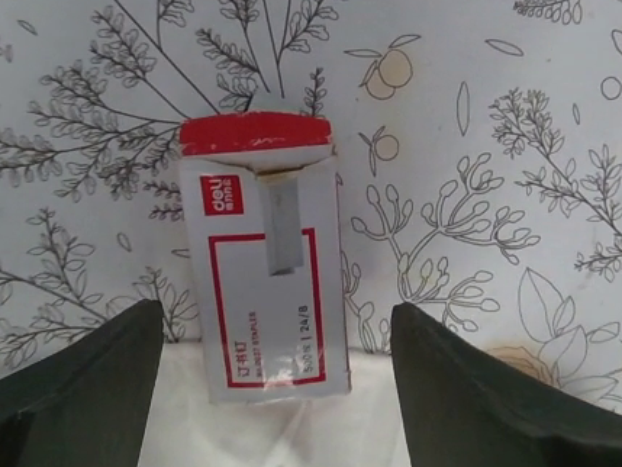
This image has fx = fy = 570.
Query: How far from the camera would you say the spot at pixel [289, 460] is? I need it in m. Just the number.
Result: 0.167
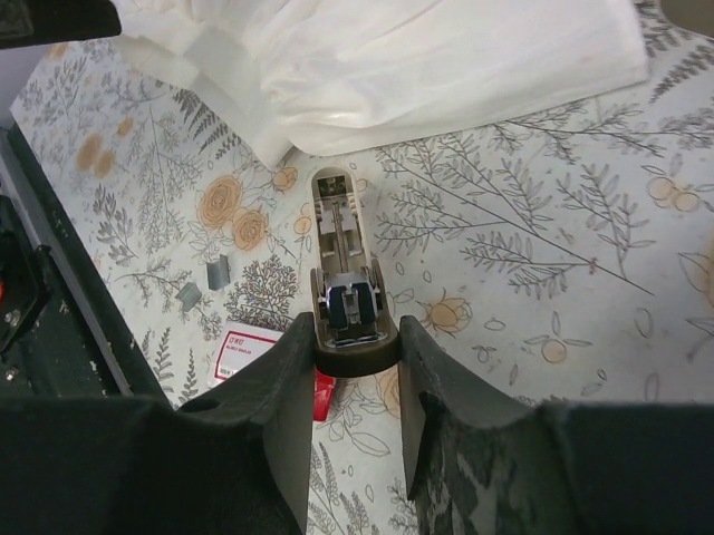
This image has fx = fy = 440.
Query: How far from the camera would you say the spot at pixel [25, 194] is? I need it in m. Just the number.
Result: 0.469
